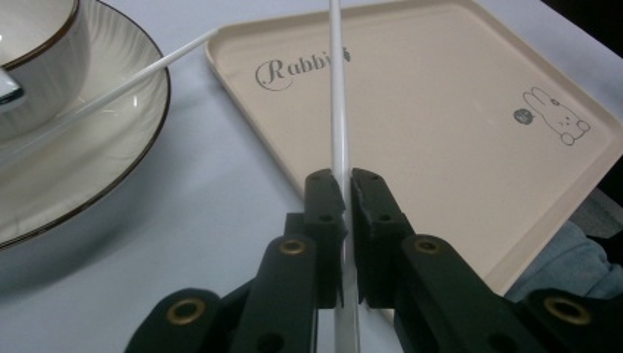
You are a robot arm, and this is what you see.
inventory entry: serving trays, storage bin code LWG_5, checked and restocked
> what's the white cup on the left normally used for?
drinking tea or coffee
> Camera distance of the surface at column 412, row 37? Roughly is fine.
Around 340mm
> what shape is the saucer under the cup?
round
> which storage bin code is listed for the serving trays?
the serving trays are listed under storage bin code LWG_5.
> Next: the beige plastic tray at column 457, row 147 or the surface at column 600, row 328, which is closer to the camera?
The surface at column 600, row 328
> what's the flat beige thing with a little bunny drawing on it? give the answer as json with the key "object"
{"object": "tray"}
